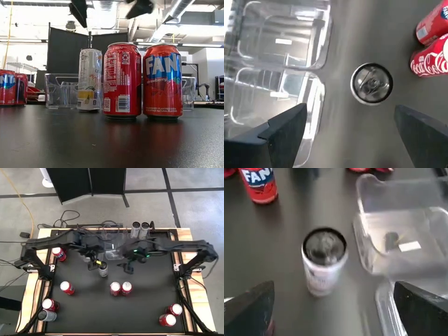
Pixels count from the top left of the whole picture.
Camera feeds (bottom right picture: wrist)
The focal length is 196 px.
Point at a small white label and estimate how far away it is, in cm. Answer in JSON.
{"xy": [409, 246], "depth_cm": 41.6}
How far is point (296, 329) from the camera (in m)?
0.35
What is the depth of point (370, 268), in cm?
39.4
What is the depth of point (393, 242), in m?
0.42
